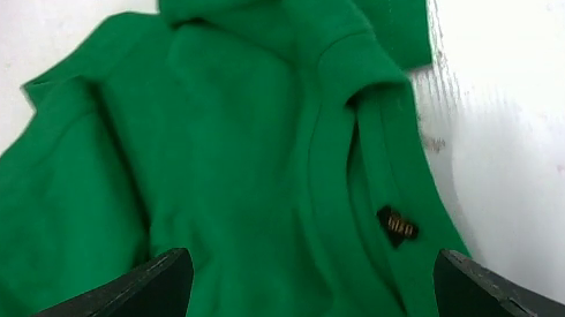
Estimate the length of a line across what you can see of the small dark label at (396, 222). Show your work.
Actual size ≈ 1.6 cm
Edges: (387, 205), (406, 238)
Size in the image = sqrt((406 - 387)^2 + (238 - 205)^2) = 38 px
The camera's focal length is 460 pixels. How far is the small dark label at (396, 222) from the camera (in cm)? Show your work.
Depth = focal length * actual size / size in the image = 460 * 1.6 / 38 = 19.4 cm
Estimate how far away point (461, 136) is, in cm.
19.6
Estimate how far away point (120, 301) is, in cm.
9.8
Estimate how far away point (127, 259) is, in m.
0.234
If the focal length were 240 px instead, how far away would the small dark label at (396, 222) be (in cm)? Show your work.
Depth = focal length * actual size / size in the image = 240 * 1.6 / 38 = 10.1 cm
